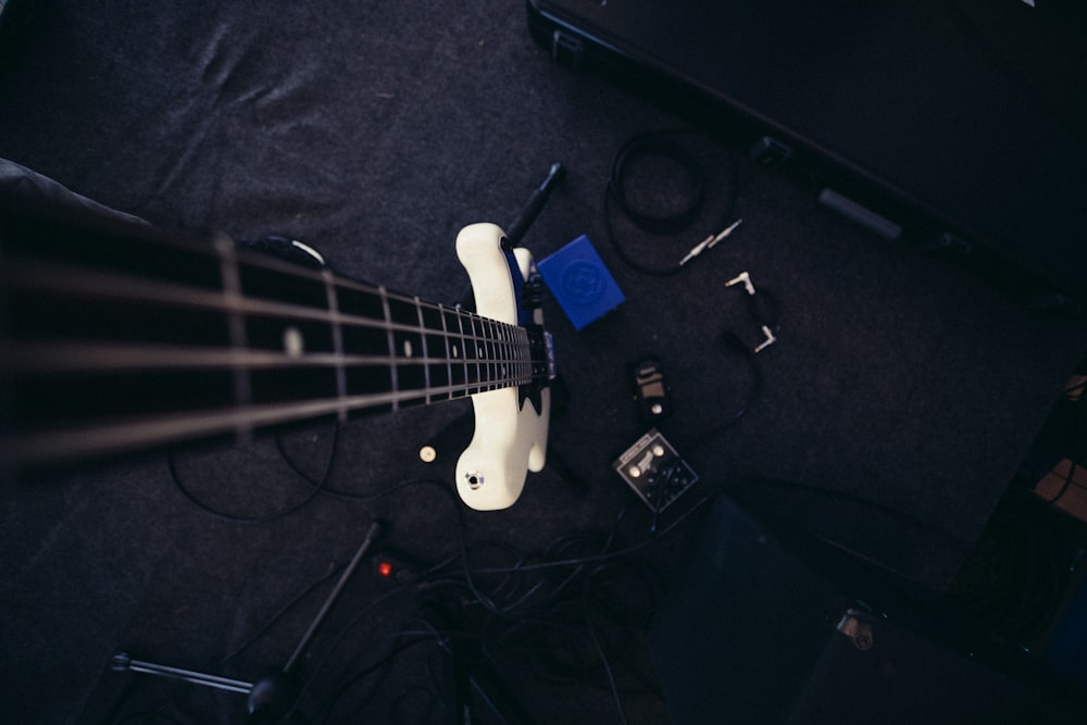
[request] What's the camera's distance to the effects pedal near (656, 471)? I need it in inches. Just the number.
[reply] 38.4
[request] Set the gripper width for the blue plastic box near (581, 282): how wide is it? I need it in inches. Just the number.
[reply] 4.8
[request] 2 in: is the effects pedal near (656, 471) wider than that?
[reply] yes
[request] Distance from the blue plastic box near (581, 282) to the white guitar body near (498, 409)? I need it in inches. Just the number.
[reply] 12.5
[request] Which is further into the scene, the blue plastic box near (581, 282) or the white guitar body near (498, 409)?
[reply] blue plastic box
